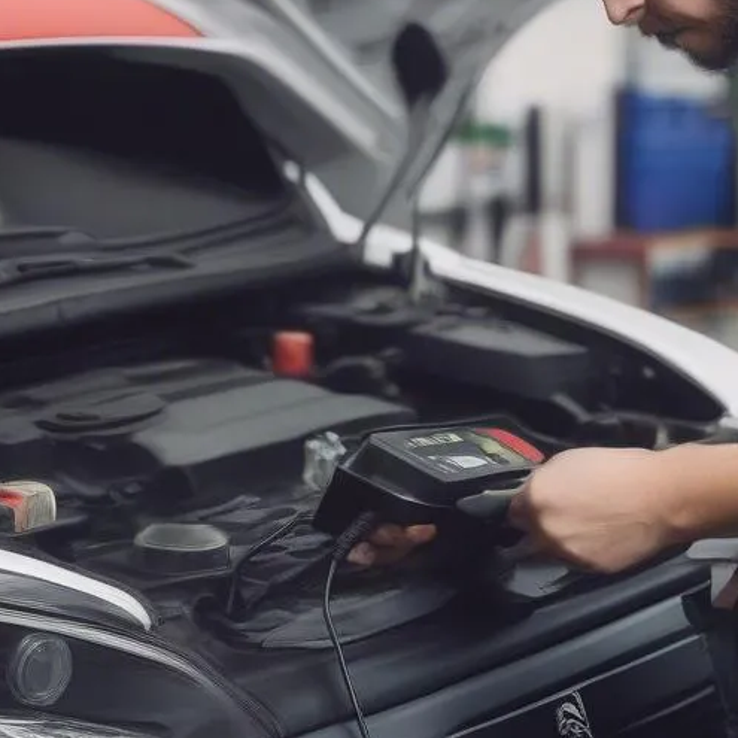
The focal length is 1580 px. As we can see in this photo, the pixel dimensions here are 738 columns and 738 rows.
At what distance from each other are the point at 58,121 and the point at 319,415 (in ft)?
2.02

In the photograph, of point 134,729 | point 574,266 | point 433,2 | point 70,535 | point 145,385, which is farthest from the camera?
point 574,266

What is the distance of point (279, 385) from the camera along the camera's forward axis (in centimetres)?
202

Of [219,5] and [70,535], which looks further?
[219,5]

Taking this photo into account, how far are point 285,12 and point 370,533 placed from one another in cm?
100

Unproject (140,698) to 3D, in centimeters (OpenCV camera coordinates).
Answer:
(-19, 27, 131)

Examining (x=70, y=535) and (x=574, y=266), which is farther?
(x=574, y=266)

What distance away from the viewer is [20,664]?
4.28 ft

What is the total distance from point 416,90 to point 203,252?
0.45 meters

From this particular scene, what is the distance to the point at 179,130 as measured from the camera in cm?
239

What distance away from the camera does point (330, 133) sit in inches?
99.2

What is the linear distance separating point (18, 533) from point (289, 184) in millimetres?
1025

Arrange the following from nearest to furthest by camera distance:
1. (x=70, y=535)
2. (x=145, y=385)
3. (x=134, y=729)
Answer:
(x=134, y=729), (x=70, y=535), (x=145, y=385)

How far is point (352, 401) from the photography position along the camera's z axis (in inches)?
78.2

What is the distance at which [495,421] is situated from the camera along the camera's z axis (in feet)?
5.35

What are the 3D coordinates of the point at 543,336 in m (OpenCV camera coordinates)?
(0.25, -0.05, 2.26)

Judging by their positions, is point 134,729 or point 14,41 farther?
point 14,41

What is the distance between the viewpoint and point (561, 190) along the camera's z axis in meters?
7.47

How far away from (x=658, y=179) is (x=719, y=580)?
6159mm

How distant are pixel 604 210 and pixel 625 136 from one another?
14.5 inches

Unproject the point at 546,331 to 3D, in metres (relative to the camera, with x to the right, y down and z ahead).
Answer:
(0.26, -0.05, 2.31)

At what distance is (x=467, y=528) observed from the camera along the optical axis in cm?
142

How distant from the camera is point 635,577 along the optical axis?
1.64 metres
